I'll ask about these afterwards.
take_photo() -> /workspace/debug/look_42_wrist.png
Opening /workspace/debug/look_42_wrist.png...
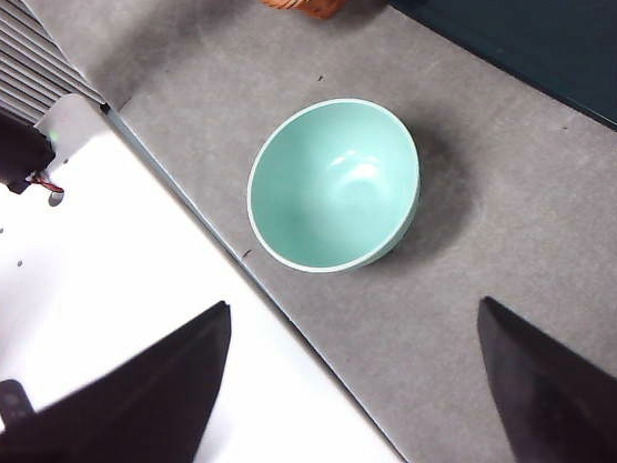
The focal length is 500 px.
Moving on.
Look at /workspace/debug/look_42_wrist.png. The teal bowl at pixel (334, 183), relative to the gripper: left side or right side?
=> Left.
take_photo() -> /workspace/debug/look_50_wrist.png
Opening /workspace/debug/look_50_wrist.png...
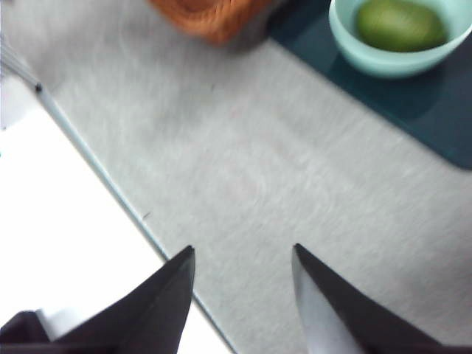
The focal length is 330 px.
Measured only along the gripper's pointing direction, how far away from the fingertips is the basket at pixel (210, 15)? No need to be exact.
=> Roughly 25 cm.
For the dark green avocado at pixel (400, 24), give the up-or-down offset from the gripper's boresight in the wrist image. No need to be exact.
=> Up 9 cm.
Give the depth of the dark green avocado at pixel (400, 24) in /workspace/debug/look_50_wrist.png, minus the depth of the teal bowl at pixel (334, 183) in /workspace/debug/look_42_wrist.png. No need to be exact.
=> -9 cm.
